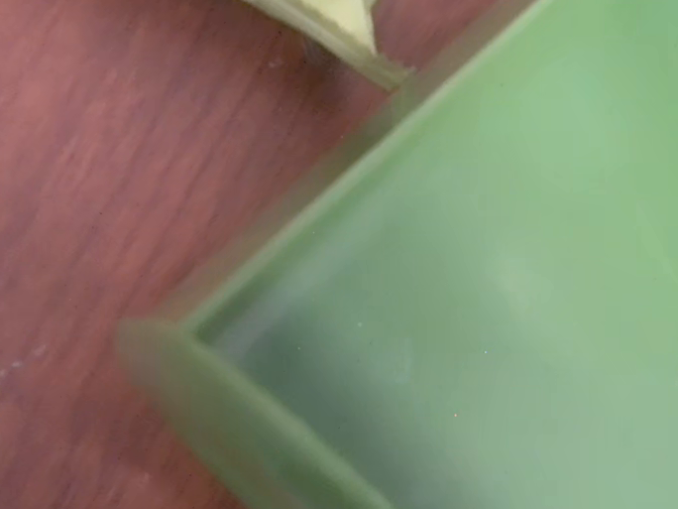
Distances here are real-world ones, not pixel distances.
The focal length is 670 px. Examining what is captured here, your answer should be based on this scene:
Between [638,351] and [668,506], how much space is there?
38mm

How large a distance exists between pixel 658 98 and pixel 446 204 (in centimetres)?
6.3

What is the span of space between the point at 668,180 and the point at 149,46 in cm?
11.3

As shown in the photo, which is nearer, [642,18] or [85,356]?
[85,356]

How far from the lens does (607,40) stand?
0.14 m

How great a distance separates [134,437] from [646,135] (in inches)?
4.77

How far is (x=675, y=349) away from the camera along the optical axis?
15.0cm

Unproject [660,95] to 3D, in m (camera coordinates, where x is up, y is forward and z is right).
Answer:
(0.034, 0.148, 0.075)

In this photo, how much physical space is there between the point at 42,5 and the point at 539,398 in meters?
0.11

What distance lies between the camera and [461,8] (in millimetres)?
132

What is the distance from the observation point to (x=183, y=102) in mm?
114

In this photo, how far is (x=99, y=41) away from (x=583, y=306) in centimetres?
10.1

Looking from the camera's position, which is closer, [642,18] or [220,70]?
[220,70]

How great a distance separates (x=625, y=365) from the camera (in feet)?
0.47

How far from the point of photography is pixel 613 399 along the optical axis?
0.14 m

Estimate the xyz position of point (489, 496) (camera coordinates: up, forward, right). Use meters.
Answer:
(-0.046, 0.127, 0.031)

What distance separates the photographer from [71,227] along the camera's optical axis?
10.7 centimetres

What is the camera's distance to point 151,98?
0.367ft

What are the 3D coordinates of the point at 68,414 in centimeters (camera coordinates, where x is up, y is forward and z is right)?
(-2.3, 10.6, -4.0)

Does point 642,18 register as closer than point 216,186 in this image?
No

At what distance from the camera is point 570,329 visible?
0.14m
